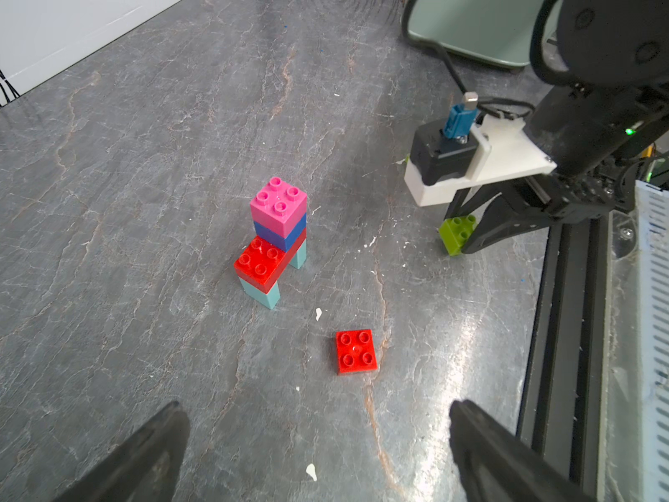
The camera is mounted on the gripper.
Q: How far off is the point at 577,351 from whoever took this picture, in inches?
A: 10.8in
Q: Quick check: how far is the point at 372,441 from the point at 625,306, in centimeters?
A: 28.5cm
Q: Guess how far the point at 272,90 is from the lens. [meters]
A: 0.424m
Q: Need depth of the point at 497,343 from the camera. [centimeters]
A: 27.4cm
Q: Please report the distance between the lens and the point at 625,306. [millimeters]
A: 298mm
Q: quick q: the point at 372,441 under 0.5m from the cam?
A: yep
